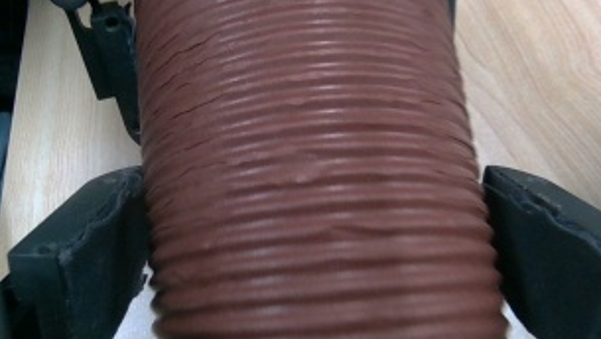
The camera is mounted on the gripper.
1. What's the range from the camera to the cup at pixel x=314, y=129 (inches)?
2.3
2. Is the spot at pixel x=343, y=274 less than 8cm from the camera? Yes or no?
yes
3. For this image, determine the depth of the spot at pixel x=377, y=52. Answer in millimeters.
64
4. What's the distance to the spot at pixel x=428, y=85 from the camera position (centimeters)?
6.8
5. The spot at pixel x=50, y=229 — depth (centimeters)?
6.6
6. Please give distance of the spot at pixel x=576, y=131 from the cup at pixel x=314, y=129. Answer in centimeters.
18.7
